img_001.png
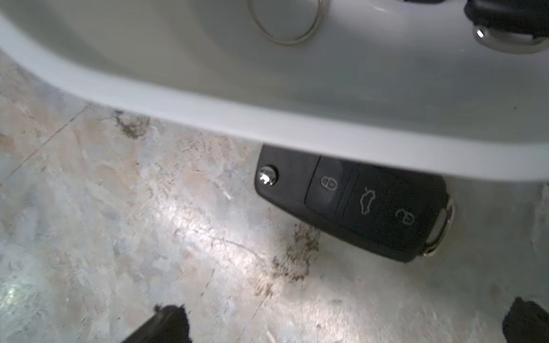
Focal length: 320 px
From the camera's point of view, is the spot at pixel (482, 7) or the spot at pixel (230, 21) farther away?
The spot at pixel (230, 21)
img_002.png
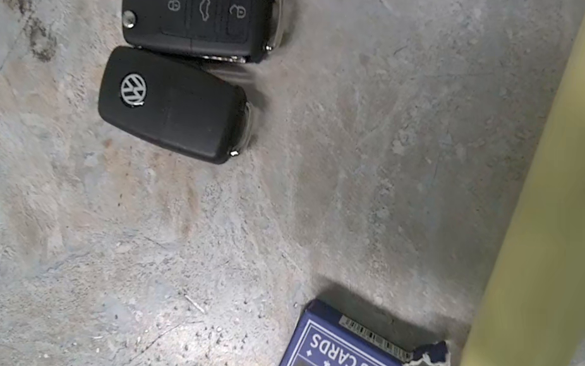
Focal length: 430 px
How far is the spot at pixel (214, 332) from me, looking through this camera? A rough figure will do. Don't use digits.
Nineteen centimetres
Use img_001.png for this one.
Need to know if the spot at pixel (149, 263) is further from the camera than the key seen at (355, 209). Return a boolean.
True
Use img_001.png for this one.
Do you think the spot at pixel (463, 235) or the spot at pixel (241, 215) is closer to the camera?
The spot at pixel (463, 235)
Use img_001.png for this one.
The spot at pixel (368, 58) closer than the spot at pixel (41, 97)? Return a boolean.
True
